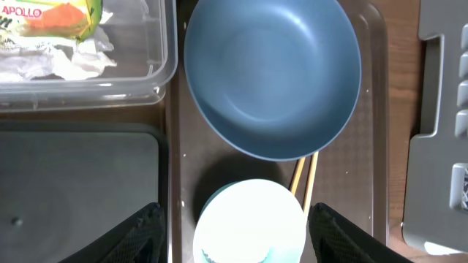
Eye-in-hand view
From the camera's view, the hand is located, with respect to the tray located at (208,165), on the right.
In this shot, the vertical image direction of the white bowl located at (251,226) with respect to the tray located at (208,165) is down.
Direction to move the gripper sideways, away from the white bowl located at (251,226): left.
